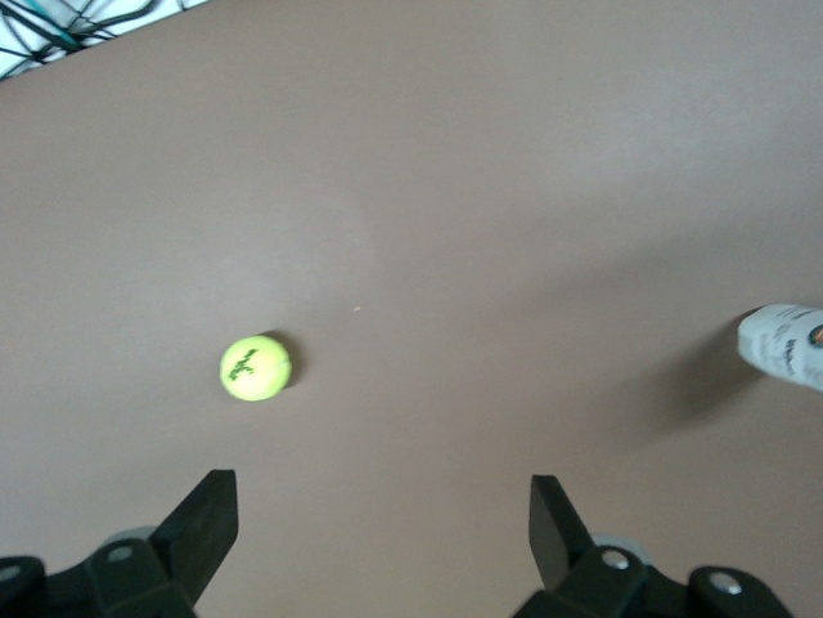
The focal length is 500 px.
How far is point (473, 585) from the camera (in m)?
0.596
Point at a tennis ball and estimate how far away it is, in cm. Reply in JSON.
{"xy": [255, 367], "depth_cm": 50.5}
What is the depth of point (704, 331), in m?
0.546
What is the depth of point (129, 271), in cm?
55.5
